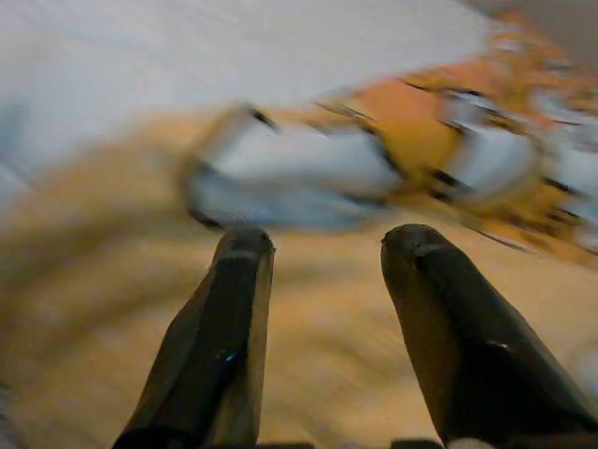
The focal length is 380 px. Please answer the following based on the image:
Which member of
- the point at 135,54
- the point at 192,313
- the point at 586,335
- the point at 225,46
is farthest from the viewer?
the point at 225,46

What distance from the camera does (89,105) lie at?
0.24 m

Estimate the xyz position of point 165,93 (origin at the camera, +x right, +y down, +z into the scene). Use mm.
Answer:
(-88, -94, 261)

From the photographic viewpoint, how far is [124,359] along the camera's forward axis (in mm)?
181

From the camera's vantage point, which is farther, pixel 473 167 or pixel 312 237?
pixel 473 167

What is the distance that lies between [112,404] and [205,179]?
0.387 ft

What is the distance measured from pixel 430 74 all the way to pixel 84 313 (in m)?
0.42

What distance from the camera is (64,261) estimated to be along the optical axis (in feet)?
0.60

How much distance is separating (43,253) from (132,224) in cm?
4.7

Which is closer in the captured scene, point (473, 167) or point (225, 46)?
point (473, 167)

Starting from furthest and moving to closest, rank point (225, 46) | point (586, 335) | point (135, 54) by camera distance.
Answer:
point (225, 46) → point (135, 54) → point (586, 335)

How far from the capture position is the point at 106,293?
0.18 metres

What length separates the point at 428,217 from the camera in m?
0.25

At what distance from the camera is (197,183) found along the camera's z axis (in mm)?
177

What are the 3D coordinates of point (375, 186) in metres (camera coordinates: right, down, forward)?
(0.048, -0.024, 0.217)

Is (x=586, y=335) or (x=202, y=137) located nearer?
(x=202, y=137)

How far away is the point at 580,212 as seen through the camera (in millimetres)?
333

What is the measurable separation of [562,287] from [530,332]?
211 millimetres

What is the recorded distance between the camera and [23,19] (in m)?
0.26

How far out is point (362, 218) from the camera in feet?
0.72

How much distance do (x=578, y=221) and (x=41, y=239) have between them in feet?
1.34

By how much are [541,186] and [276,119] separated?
23.2 centimetres

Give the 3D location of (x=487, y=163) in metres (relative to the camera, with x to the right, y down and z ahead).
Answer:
(0.133, -0.044, 0.254)
